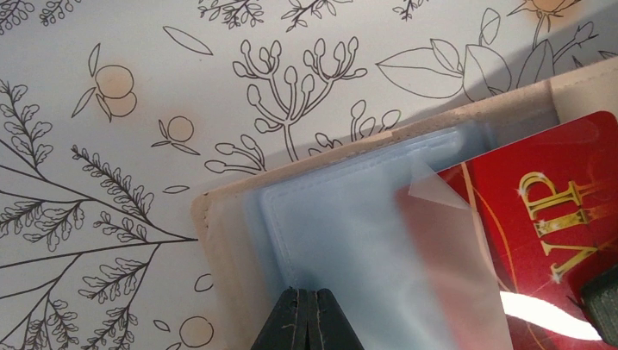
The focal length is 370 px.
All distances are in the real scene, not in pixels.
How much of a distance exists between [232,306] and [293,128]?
0.051 meters

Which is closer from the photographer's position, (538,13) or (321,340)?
(321,340)

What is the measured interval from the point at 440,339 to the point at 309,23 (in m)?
0.095

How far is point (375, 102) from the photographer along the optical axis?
104mm

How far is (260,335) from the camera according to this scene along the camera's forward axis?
0.223 ft

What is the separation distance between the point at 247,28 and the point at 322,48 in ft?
0.068

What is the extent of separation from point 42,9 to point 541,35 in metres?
0.137

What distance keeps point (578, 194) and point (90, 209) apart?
0.404 ft

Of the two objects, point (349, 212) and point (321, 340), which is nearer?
point (321, 340)

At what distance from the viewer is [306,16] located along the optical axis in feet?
0.330

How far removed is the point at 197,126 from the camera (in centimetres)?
9.8

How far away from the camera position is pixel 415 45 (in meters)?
0.105

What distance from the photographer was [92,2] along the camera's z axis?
3.66 inches

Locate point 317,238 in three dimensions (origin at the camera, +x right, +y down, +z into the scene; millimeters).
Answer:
(2, 17, 102)

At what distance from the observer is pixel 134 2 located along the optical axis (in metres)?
0.094

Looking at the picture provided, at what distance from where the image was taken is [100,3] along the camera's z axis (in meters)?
0.093

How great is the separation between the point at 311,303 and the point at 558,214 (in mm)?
65

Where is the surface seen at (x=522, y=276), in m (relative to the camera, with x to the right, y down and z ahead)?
(0.055, 0.026, 0.096)

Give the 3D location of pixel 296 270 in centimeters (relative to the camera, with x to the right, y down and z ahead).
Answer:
(-0.4, 2.6, 10.2)

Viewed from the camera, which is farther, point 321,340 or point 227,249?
point 227,249

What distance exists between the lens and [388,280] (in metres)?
0.105
